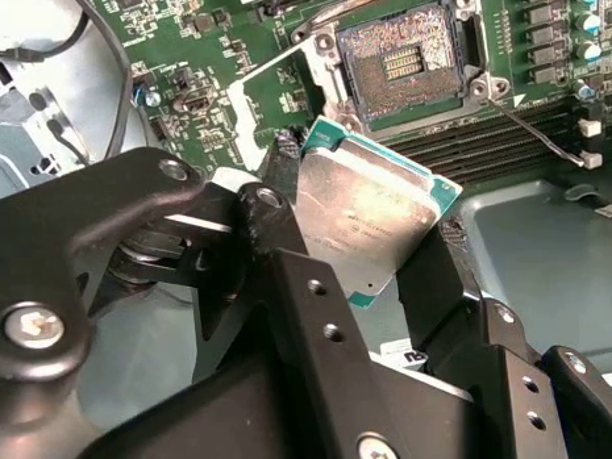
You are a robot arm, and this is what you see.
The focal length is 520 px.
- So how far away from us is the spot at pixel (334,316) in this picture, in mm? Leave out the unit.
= 84
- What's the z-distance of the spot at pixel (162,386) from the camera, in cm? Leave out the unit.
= 26.8
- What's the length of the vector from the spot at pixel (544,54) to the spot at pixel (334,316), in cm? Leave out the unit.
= 23.4
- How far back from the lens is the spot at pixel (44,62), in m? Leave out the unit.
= 0.287
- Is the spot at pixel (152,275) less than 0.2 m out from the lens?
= Yes
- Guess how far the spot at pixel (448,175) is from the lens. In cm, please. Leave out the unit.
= 30.5
